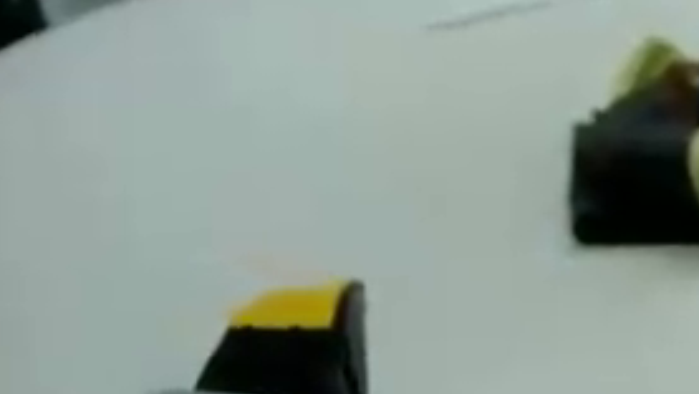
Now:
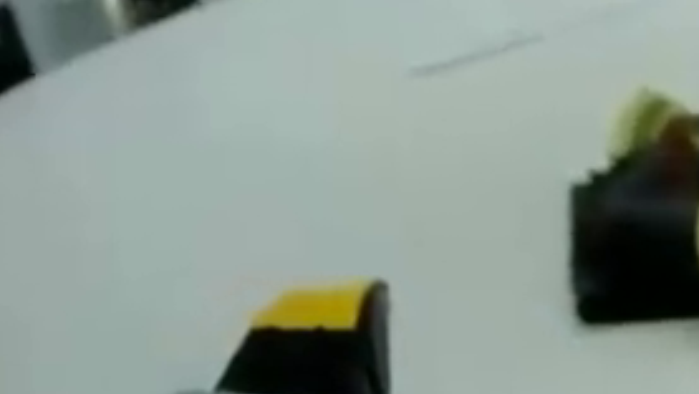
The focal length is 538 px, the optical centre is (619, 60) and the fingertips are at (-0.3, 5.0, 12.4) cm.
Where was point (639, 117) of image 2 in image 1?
[642, 62]
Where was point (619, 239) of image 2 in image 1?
[617, 163]
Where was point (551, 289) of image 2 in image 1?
[548, 219]
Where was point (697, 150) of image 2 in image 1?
[696, 88]
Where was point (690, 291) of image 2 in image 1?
[683, 217]
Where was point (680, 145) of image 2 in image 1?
[679, 85]
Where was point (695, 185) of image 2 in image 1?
[691, 118]
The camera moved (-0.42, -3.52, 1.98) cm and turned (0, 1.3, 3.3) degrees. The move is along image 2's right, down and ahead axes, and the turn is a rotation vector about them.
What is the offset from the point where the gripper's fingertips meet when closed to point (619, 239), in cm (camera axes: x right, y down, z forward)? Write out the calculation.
Match in image 1: (617, 163)
Lens distortion: too large to triangulate
Depth: about 25.7 cm
Right of the camera: about 0.0 cm
Down from the camera: about 8.9 cm
From the fingertips = (right, down, depth) - fingertips = (0.0, 8.9, 25.7) - (-0.3, 5.0, 12.4) = (0.3, 3.9, 13.3) cm
Is that point where the fingertips would close? no
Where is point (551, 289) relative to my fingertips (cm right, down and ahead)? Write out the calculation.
Match in image 1: (548, 219)
Lens distortion: too large to triangulate
Depth: about 26.8 cm
Right of the camera: about -3.7 cm
Down from the camera: about 12.2 cm
From the fingertips = (right, down, depth) - fingertips = (-3.7, 12.2, 26.8) - (-0.3, 5.0, 12.4) = (-3.4, 7.2, 14.4) cm
Is that point where the fingertips would close? no
